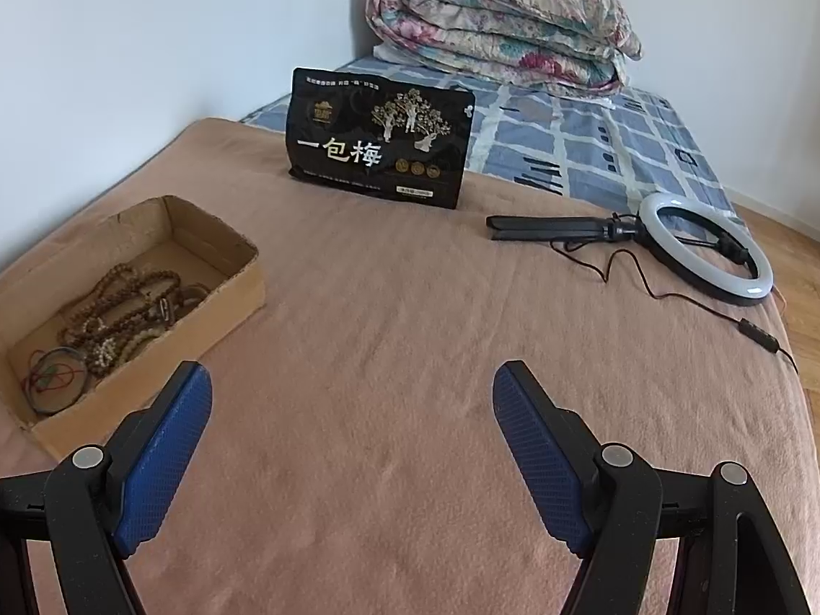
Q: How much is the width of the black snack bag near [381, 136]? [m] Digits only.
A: 0.154
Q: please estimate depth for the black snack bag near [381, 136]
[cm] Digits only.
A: 54.6
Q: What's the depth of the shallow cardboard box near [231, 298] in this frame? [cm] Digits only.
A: 36.7
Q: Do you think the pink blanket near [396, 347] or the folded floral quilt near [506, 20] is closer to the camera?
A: pink blanket
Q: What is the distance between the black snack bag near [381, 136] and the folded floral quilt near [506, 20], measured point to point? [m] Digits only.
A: 0.728
